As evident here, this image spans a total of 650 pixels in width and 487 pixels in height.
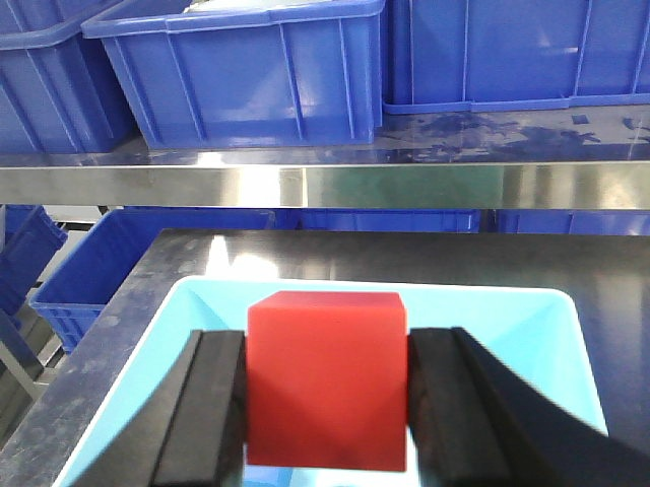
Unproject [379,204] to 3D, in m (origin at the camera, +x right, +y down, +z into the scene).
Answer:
(0.061, -0.026, 0.575)

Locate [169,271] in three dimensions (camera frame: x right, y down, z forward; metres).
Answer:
(-0.185, 0.053, 0.595)

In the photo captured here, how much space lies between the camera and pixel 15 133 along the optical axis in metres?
0.67

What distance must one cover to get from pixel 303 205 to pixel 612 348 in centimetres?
34.2

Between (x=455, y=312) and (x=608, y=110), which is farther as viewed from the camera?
(x=608, y=110)

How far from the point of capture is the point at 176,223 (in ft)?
3.75

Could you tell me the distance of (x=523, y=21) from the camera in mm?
604

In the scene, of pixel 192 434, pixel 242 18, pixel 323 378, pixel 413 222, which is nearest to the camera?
pixel 192 434

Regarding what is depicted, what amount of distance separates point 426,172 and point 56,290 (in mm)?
816

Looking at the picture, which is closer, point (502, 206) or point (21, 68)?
point (502, 206)

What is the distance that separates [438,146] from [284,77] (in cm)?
19.2

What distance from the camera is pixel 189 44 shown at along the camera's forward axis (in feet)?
1.86

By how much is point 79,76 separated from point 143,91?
0.08 metres

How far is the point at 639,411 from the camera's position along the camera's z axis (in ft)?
1.30

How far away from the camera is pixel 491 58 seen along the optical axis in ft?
2.08

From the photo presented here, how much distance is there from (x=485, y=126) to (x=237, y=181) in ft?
1.01

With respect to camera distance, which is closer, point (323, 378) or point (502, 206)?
point (323, 378)

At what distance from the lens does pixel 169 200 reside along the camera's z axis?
2.070 feet

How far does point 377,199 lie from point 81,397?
35.6cm

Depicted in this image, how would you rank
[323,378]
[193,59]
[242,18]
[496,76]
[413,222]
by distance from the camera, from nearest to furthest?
[323,378] → [242,18] → [193,59] → [496,76] → [413,222]

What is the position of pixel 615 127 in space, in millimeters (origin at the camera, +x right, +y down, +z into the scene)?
(328, -113, 572)

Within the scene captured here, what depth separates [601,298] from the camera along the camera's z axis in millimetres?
490

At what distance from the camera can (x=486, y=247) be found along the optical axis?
564 mm
